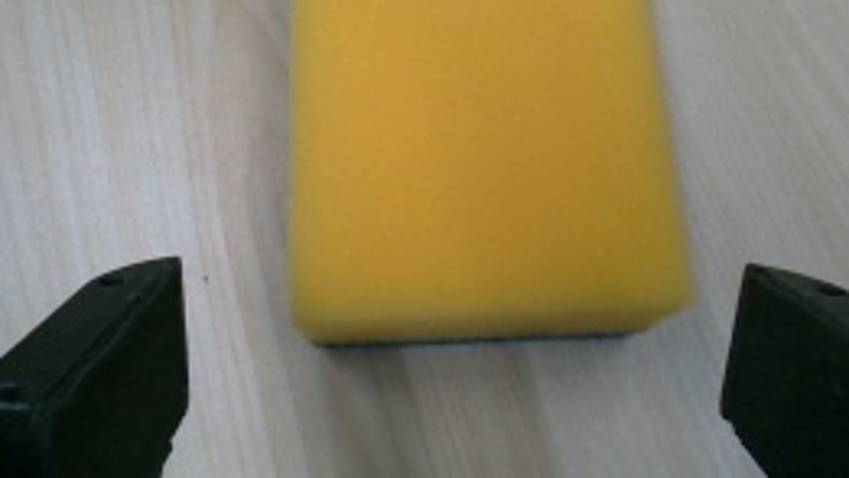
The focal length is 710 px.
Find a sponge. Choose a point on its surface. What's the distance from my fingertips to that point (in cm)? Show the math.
Where the fingertips would meet: at (441, 284), depth ≈ 11.2 cm
Sponge: at (486, 82), depth ≈ 13.1 cm
Ahead = object depth - fingertip depth = 13.1 - 11.2 = 1.9 cm
Right of the fingertips ≈ 1.0 cm
Down from the fingertips ≈ -3.6 cm
Straight-line distance = √(ahead² + right² + down²) = √(1.9² + 1.0² + (-3.6)²) = 4.2 cm
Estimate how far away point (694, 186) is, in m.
0.160
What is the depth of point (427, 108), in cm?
13.0
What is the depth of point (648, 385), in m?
0.149
